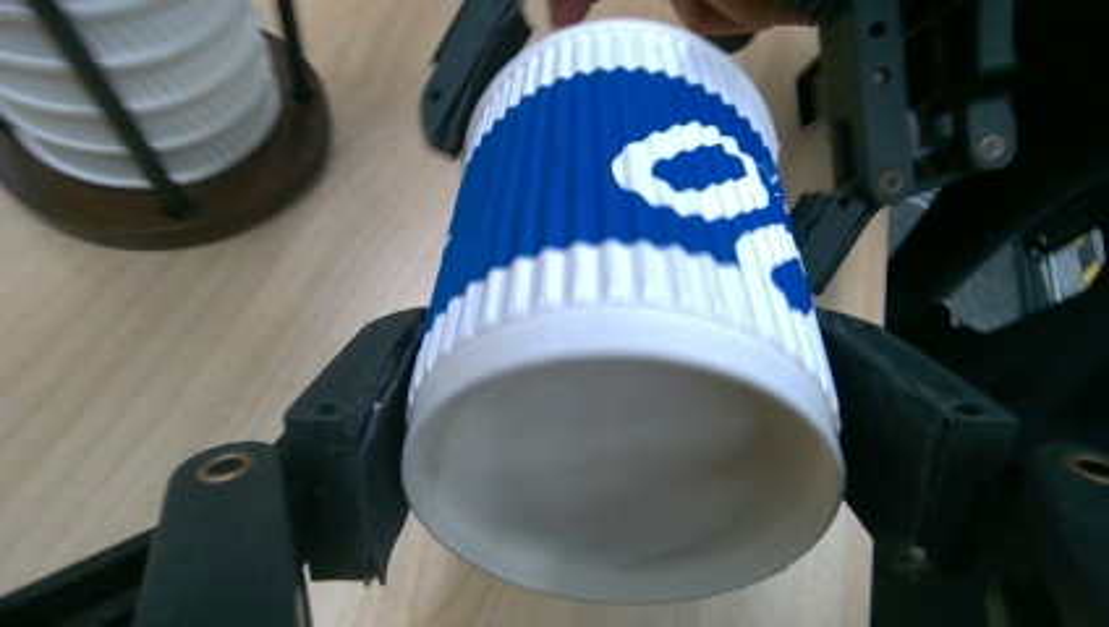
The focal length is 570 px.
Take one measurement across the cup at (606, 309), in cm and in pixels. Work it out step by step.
Physical span: about 4.9 cm
Edges: (436, 293), (818, 329)
Span in the image = sqrt((818 - 436)^2 + (329 - 293)^2) = 384 px
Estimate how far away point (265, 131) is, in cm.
20.0
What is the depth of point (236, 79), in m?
0.176
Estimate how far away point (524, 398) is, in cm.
6.5
